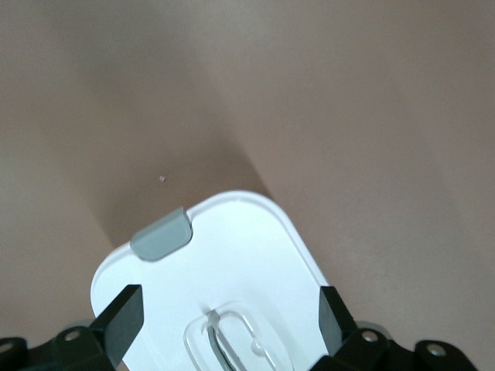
The approach-axis offset between the TCP and the lid is 13.4 centimeters.
To grasp the clip, the jaws have to slide left.
Looking down the gripper's axis, the fingertips are behind the clip by 13.1 centimeters.
